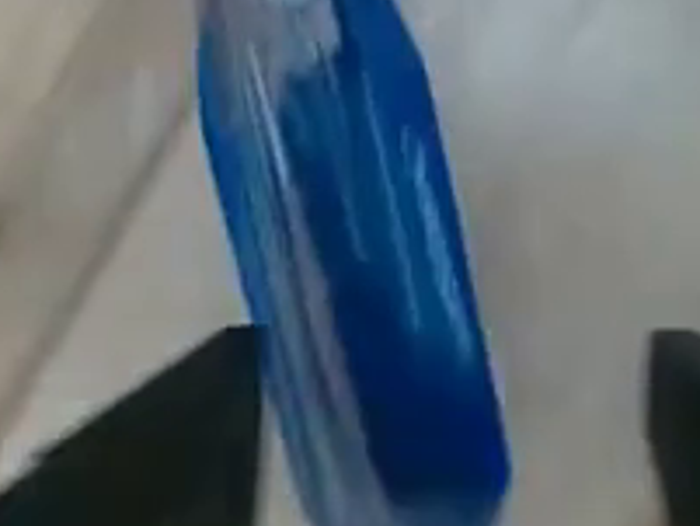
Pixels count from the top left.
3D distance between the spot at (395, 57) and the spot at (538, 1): 2.6 cm
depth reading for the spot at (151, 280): 13.8 cm
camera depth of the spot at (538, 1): 12.8 cm
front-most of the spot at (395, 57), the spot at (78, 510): the spot at (78, 510)
